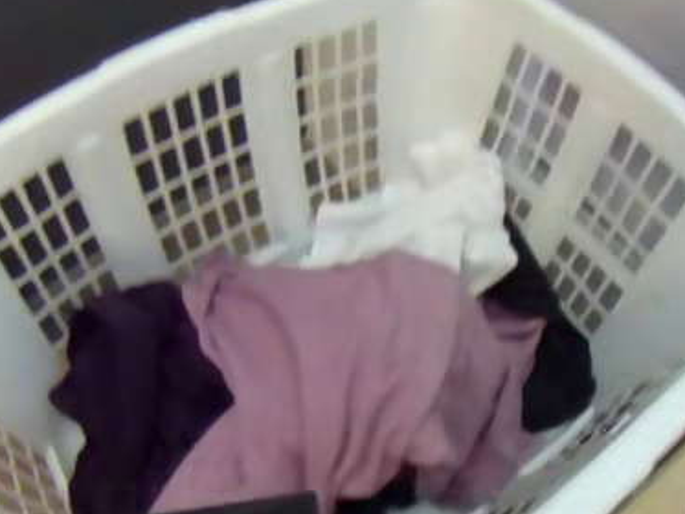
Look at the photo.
Input: Which is farther from the spot the photo was taken from, the mauve garment at (357, 349) or the black cloth at (561, 368)?
[A] the mauve garment [B] the black cloth
Output: B
Input: From this vantage point, how far off is the dark purple cloth at (133, 375)?
[A] 737 mm [B] 239 mm [C] 420 mm
Output: C
Input: From where this photo was taken, how far away is the white cloth at (447, 212)?
[A] 525 mm [B] 1571 mm [C] 908 mm [D] 2720 mm
Output: A
